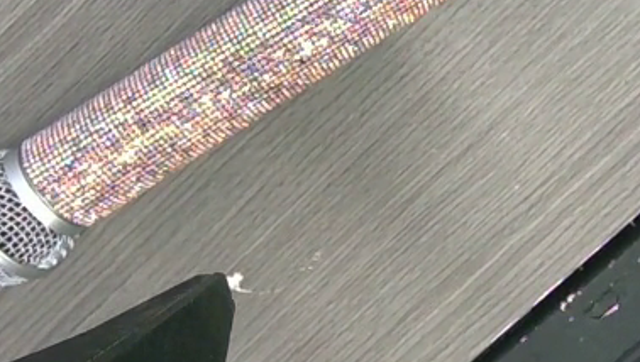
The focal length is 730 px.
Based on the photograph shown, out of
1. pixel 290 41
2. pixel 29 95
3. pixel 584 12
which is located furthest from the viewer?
pixel 29 95

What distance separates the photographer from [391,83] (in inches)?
12.03

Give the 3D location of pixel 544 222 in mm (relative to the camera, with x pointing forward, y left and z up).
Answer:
(311, -99, -18)

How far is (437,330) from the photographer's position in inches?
12.71

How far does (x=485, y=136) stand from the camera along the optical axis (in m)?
0.31

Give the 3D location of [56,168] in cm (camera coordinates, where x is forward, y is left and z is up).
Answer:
(27.8, 9.1, 0.4)

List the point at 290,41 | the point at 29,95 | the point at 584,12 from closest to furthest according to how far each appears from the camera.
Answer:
1. the point at 290,41
2. the point at 584,12
3. the point at 29,95

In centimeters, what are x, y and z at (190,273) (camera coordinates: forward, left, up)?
(32.6, 5.3, -4.0)

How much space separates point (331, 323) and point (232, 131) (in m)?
0.10

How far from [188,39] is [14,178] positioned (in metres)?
0.08

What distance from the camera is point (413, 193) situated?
0.31 metres

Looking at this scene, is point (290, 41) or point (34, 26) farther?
point (34, 26)

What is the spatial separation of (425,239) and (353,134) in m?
0.06

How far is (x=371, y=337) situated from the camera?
0.33 meters

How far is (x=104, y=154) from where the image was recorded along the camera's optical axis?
277mm

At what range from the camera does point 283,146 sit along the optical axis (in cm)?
31.3

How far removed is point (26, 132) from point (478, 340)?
20.8 centimetres

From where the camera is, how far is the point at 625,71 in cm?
29.7

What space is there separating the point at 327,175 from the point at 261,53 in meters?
0.07

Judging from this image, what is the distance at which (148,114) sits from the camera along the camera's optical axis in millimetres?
274

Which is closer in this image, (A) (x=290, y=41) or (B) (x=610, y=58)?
(A) (x=290, y=41)

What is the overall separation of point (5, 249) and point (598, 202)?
23.3cm

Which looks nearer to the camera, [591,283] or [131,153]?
[131,153]
